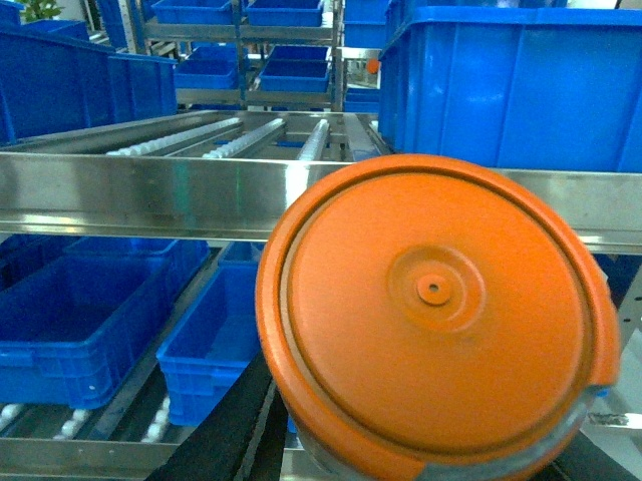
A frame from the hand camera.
Farther one, the point at (556,458) or the point at (17,139)?

The point at (17,139)

Which is closer to the camera if you compare the point at (150,309) and the point at (159,398)?

The point at (159,398)

Report the depth value at the point at (297,303). Measure in cm.

6.4 cm

What distance separates the point at (249,449) from the camera? Measure in cm.

6.5 cm

Where along the depth axis is the point at (325,377), counting from the camera? Measure in cm.

6.4 cm

How far is the point at (325,377) located from the point at (297,303)? Measure in cm.

1.2 cm

